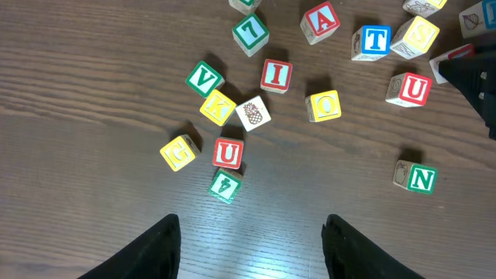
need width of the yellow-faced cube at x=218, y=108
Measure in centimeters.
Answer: 3.2 cm
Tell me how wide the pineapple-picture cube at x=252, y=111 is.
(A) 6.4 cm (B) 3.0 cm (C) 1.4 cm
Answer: (B)
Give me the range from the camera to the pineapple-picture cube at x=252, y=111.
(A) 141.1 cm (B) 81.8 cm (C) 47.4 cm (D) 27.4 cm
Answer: (D)
